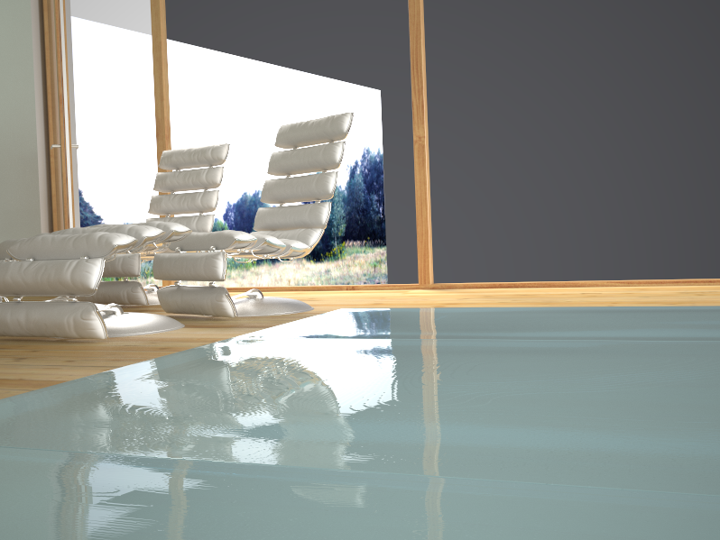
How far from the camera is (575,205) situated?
4713 millimetres

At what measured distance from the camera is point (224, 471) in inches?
46.5

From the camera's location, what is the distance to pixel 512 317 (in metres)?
3.16

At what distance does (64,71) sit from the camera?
5104 millimetres

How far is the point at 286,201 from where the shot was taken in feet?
13.6

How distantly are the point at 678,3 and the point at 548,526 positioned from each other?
168 inches

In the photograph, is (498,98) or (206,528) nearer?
(206,528)

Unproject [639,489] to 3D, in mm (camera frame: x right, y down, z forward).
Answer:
(358, 281, 1033)

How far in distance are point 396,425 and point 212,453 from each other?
33cm

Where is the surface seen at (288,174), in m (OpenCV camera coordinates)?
(-0.38, -0.51, 4.23)

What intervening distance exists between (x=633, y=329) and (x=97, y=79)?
20974mm

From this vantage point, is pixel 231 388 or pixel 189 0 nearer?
pixel 231 388

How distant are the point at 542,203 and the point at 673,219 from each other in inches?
28.9

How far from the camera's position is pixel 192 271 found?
3.52m

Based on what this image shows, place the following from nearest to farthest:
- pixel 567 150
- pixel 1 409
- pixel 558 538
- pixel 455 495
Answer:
pixel 558 538 < pixel 455 495 < pixel 1 409 < pixel 567 150

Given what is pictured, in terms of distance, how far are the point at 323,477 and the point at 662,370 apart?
1.07 metres

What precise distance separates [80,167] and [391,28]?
17.6 meters

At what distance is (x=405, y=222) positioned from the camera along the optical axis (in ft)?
16.6

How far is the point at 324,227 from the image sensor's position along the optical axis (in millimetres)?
3868

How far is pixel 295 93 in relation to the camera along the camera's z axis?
17.3 feet

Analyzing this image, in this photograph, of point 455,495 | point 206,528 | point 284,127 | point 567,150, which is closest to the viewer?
point 206,528

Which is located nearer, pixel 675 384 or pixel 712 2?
pixel 675 384

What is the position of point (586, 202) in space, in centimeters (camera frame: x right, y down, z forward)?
(133, -40, 469)
